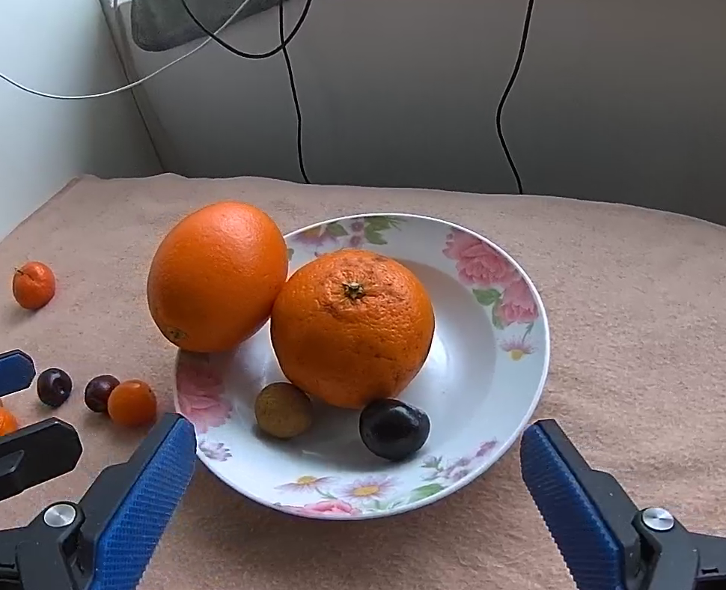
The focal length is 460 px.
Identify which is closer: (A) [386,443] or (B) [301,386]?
(A) [386,443]

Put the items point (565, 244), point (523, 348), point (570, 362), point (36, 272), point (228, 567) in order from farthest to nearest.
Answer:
point (36, 272), point (565, 244), point (570, 362), point (523, 348), point (228, 567)

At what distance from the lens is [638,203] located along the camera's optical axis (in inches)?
16.40

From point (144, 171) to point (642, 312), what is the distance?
0.65m

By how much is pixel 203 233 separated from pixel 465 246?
0.452 feet

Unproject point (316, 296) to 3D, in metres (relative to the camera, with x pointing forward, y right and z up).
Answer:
(0.190, -0.019, -0.001)

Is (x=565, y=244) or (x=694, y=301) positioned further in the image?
(x=565, y=244)

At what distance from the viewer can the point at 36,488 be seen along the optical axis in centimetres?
19.8

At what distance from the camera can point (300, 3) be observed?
39.6 cm

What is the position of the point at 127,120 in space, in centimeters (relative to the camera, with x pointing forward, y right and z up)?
(56.1, -33.3, 24.8)

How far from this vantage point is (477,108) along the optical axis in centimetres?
41.6

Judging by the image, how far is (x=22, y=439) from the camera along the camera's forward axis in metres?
0.11

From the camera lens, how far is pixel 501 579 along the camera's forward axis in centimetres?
14.8

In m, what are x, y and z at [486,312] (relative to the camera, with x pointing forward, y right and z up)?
(0.226, 0.062, -0.009)

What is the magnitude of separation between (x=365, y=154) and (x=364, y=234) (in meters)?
0.25

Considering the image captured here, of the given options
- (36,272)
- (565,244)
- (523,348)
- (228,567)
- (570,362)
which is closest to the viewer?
(228,567)

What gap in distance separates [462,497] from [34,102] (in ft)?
1.92

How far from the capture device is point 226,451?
0.600 ft

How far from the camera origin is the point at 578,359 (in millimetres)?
218

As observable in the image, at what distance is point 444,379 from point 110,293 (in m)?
0.26

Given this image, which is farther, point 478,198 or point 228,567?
point 478,198

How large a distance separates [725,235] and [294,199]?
0.34 m

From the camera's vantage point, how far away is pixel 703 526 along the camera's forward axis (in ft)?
0.46
